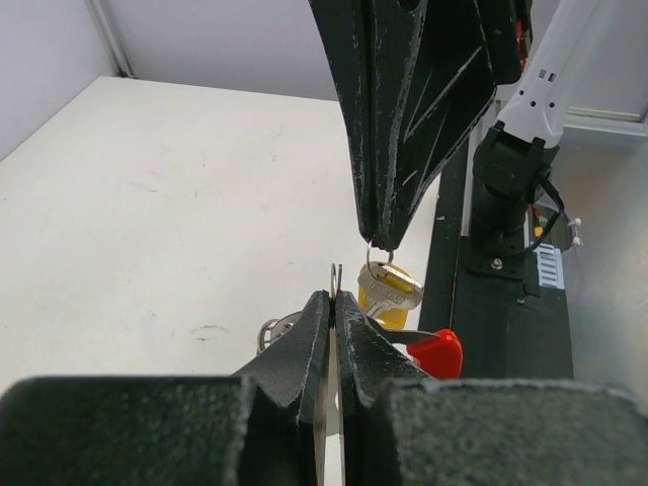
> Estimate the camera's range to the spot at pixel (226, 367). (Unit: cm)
47.2 cm.
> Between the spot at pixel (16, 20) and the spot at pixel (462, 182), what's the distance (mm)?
721 mm.
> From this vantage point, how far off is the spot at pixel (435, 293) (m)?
0.520 m.
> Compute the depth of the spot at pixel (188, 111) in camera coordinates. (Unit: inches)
31.2 in.
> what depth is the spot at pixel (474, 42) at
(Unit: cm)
15.9 cm.
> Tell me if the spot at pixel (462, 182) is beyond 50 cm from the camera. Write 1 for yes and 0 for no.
1
